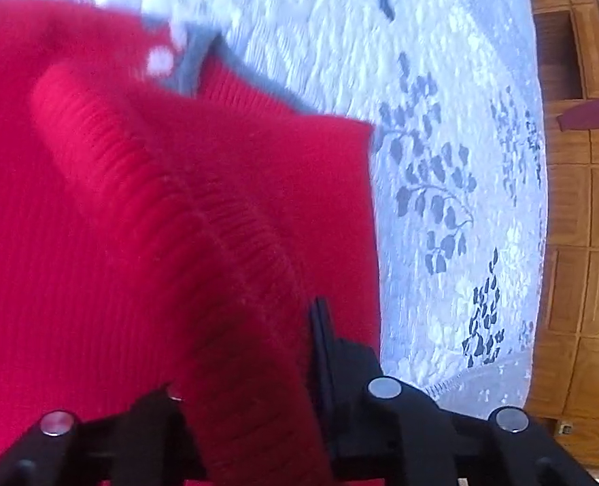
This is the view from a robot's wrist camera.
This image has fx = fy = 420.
Seen from the camera, of the spot at x=462, y=457 and the spot at x=385, y=303 the further one is the spot at x=385, y=303.
Given the spot at x=292, y=214 and the spot at x=12, y=482, the farther one from the lens is the spot at x=292, y=214.
The depth of the spot at x=551, y=218 is one hundred sixty centimetres.
